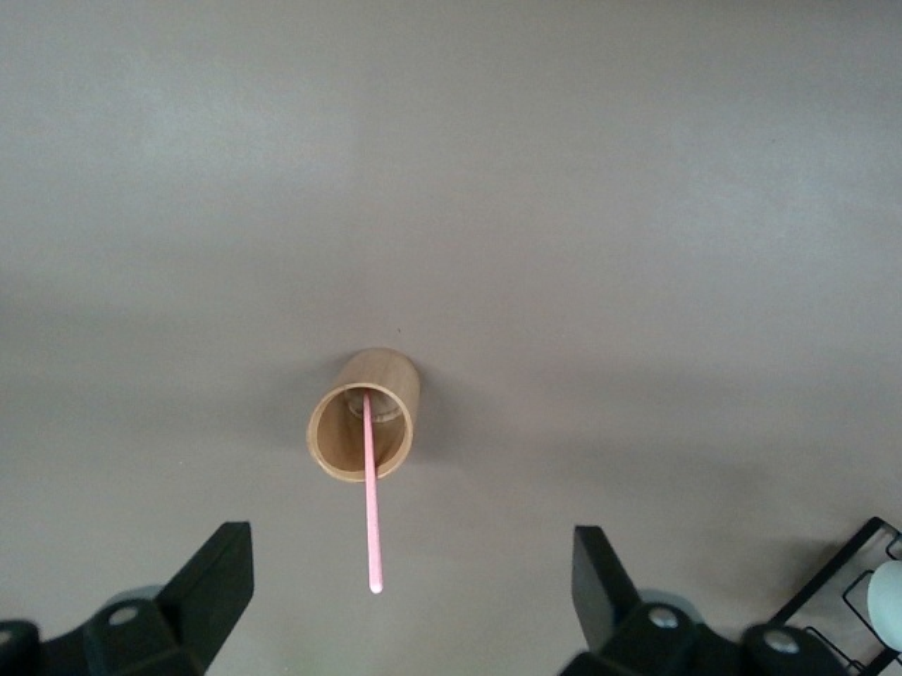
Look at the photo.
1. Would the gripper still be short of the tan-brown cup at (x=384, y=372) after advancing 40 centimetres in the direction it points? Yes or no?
No.
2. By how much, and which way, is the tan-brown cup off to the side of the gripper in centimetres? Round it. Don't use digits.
Five centimetres to the left.
